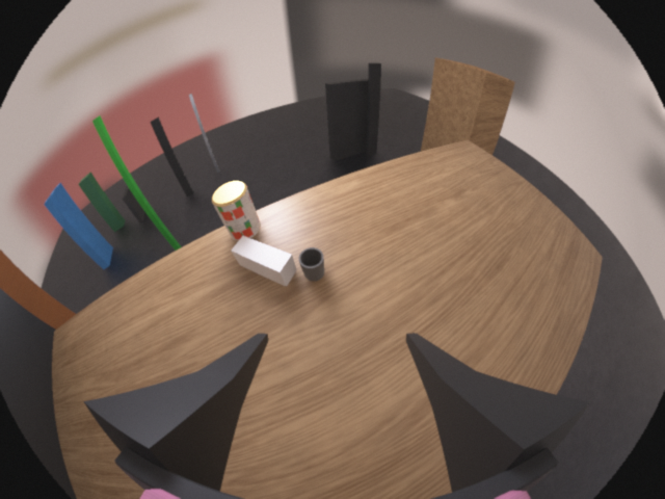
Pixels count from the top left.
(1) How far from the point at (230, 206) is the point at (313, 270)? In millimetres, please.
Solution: 192
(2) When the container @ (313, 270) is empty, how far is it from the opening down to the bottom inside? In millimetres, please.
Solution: 40
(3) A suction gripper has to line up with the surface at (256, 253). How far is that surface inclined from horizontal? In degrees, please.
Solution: 0
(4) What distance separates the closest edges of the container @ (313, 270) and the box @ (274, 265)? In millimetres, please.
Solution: 12
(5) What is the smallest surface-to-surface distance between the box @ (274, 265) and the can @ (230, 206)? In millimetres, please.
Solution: 29
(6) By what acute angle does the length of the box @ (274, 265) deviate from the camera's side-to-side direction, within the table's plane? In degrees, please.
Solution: 25
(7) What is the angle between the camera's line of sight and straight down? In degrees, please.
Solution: 37
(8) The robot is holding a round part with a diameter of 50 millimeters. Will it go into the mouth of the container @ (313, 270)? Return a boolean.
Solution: False
